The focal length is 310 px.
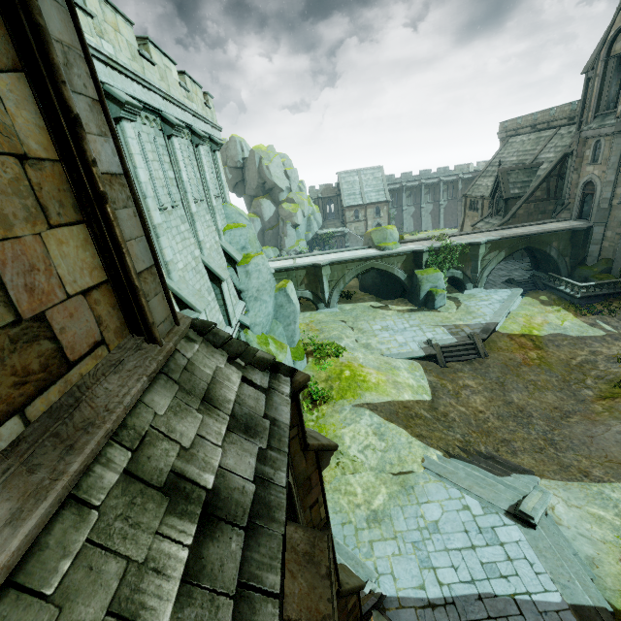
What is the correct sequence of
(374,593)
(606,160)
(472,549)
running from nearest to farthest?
(374,593) < (472,549) < (606,160)

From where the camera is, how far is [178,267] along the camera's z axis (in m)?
10.5

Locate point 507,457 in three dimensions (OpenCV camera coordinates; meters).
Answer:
(9.29, 6.91, 14.60)

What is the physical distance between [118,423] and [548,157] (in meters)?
46.4

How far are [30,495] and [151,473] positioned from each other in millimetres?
726

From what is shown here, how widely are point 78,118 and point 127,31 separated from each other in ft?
32.5

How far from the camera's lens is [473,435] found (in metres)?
15.9

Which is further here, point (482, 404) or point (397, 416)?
point (482, 404)

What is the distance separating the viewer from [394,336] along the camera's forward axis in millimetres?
24391

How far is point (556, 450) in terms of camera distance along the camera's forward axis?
1483cm

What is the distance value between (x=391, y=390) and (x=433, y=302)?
41.6 feet

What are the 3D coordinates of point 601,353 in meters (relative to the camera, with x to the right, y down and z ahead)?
(19.83, 2.95, 21.19)

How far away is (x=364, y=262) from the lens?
94.7 ft

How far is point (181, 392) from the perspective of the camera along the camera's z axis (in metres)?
3.10

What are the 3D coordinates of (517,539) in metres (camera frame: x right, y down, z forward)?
(7.10, 7.83, 10.64)

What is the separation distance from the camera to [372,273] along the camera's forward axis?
31.7 m

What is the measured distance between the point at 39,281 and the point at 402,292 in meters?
31.1

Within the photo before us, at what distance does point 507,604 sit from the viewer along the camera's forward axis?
29.9 feet

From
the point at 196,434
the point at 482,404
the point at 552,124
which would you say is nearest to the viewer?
the point at 196,434

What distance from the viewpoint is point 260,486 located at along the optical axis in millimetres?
2938

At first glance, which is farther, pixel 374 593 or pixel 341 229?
pixel 341 229

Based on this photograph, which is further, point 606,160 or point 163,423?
point 606,160

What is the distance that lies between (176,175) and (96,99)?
9.64 meters
